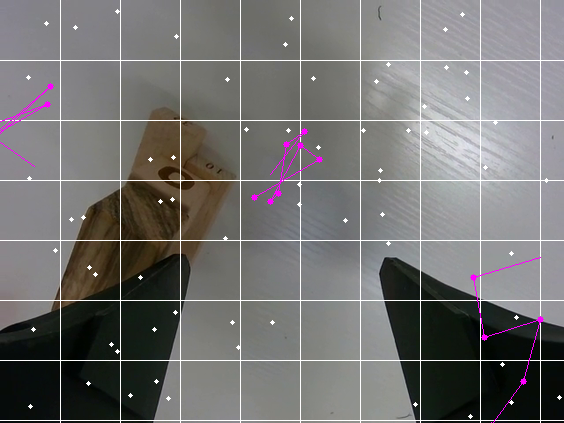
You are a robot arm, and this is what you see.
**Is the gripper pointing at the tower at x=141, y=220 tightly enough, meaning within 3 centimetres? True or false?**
False

